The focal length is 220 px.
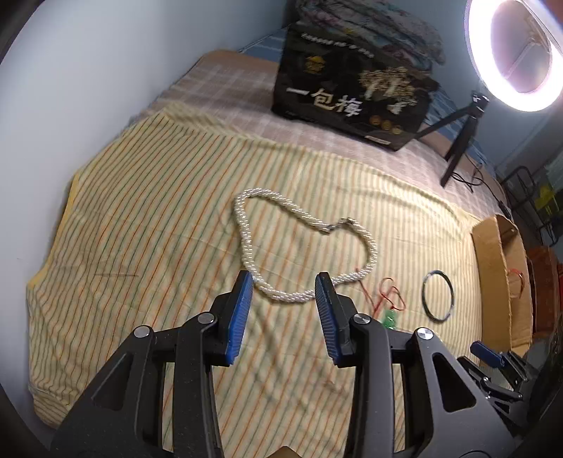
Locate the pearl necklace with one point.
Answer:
[303, 247]

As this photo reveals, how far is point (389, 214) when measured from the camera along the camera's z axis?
0.257 m

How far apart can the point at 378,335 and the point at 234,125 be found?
0.936 ft

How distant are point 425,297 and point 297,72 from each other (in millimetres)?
333

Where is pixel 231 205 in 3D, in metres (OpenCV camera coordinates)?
(-0.051, -0.017, 0.215)

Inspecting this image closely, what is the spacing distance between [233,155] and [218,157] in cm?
1.8

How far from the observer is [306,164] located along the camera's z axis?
0.260 meters

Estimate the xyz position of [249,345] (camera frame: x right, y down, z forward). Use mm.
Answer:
(-27, 104, 162)

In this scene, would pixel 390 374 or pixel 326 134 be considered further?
pixel 326 134

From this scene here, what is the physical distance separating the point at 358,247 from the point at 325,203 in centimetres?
6.1

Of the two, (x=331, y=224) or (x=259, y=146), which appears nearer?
(x=331, y=224)

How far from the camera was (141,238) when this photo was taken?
17.9 cm

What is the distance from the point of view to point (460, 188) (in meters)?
0.346

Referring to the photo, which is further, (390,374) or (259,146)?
(259,146)

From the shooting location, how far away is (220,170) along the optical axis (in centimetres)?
23.1

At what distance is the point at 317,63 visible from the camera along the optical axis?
9.06 inches

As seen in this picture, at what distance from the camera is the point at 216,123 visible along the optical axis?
0.263 metres

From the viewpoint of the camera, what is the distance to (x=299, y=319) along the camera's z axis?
180 millimetres
